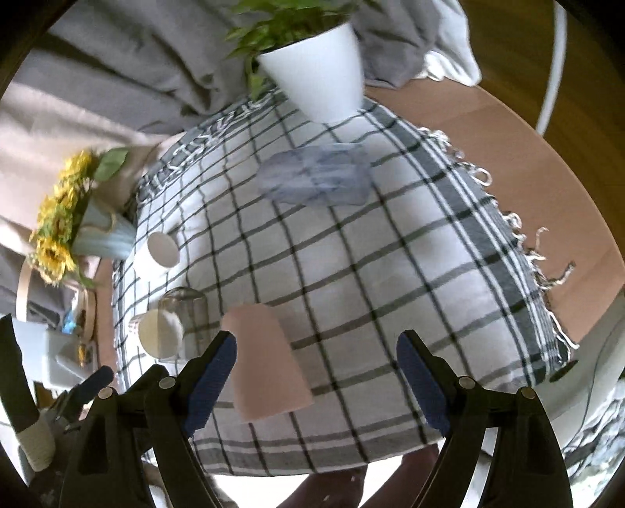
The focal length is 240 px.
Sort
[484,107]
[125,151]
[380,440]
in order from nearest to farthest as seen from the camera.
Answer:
[380,440], [484,107], [125,151]

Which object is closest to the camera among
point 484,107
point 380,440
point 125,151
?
point 380,440

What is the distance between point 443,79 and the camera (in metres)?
0.293

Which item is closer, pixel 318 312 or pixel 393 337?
pixel 393 337

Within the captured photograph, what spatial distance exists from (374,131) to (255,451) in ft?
1.465

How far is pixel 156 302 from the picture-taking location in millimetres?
358

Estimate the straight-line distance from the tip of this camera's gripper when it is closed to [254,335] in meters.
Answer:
0.101

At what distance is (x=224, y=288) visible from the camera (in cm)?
30.5

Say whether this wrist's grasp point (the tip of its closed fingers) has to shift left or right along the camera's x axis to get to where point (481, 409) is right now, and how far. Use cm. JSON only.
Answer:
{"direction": "right", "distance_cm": 5.3}

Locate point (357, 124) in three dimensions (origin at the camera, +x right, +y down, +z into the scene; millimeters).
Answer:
(62, -216, 312)

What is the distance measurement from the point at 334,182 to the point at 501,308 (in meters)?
0.208

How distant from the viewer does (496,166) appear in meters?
0.221

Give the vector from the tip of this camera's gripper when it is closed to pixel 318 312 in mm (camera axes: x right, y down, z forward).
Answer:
(2, 9, 120)

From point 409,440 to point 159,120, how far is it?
0.667 metres

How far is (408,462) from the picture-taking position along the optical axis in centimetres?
16.7

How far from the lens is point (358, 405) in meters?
0.204

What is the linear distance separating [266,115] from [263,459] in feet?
1.851

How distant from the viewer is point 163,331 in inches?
11.13

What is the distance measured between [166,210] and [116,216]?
0.138 m

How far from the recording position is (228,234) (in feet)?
1.094

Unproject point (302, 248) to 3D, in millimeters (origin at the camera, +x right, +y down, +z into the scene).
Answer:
(-15, -23, 280)

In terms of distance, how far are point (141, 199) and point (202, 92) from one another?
1.017 ft

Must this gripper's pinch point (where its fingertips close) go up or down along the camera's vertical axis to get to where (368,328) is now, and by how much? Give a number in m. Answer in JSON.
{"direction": "down", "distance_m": 0.021}

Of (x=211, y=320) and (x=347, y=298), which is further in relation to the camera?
(x=211, y=320)

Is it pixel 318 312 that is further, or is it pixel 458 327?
pixel 318 312

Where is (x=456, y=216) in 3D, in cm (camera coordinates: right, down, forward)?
(15.0, -5.6, 22.2)

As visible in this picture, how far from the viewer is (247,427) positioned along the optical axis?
0.768ft
